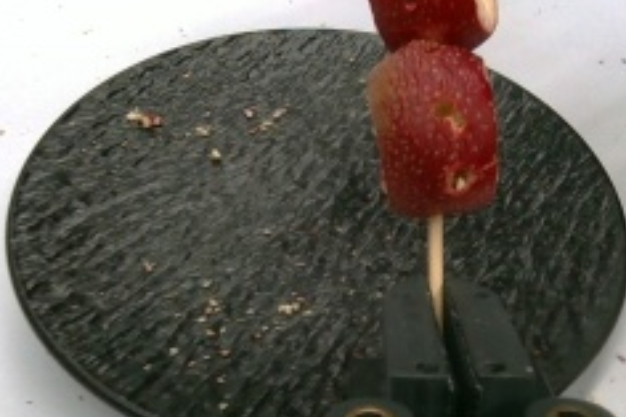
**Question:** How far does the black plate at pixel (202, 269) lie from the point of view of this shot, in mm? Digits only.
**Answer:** 188

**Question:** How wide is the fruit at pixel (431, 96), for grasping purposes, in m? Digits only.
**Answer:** 0.019

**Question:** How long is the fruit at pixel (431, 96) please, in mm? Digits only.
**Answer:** 29

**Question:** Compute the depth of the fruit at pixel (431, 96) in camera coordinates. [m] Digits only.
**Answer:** 0.089

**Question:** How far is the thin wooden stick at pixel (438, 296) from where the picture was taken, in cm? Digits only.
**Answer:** 10.3

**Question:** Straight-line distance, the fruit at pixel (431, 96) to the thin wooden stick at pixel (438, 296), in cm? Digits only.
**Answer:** 3.4

